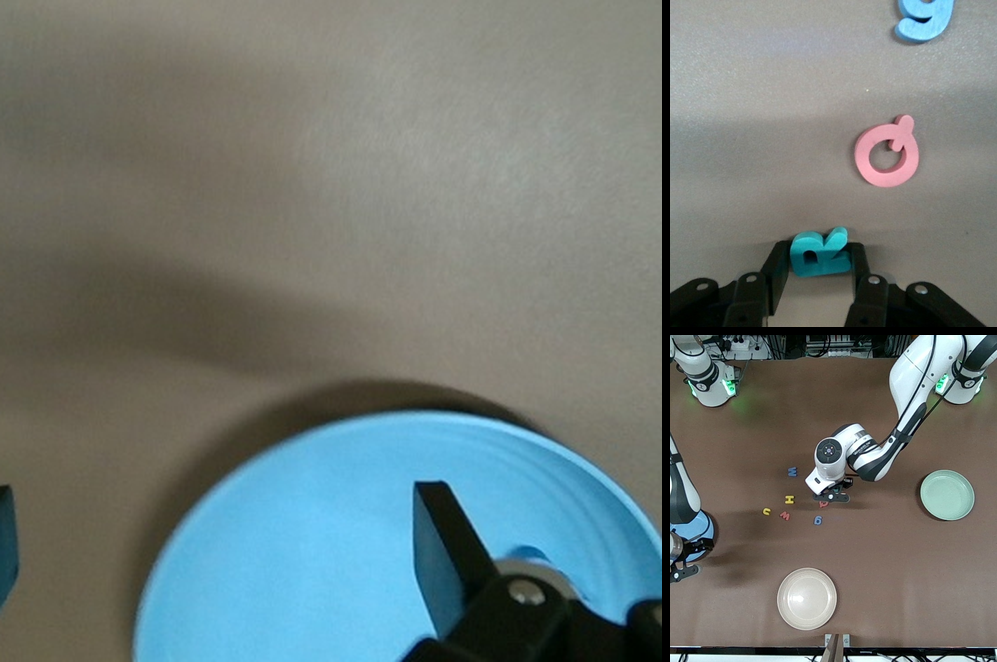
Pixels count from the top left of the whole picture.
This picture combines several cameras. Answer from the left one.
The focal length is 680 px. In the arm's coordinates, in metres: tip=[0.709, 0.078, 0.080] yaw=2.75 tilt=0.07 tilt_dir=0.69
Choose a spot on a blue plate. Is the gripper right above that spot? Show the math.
Blue plate: pixel (395, 558)
Spot straight below the gripper: (235, 370)
Gap right in the picture ~ 0.060 m
Gap up in the picture ~ -0.075 m
Picture right, in the arm's axes = (cos(yaw), sin(yaw)) = (cos(2.75), sin(2.75)) = (-0.924, 0.382)
Picture up, in the arm's axes = (-sin(yaw), cos(yaw)) = (-0.382, -0.924)
Move = gap right * picture right + gap up * picture up = 0.060 * (-0.924, 0.382) + (-0.075) * (-0.382, -0.924) = (-0.027, 0.092) m
Target = tip + move = (0.709, 0.078) + (-0.027, 0.092) = (0.682, 0.170) m
Distance to move = sqrt((-0.027)**2 + 0.092**2) = 0.096 m
Lined up (within 0.02 m)? 0.096 >= 0.02, so no
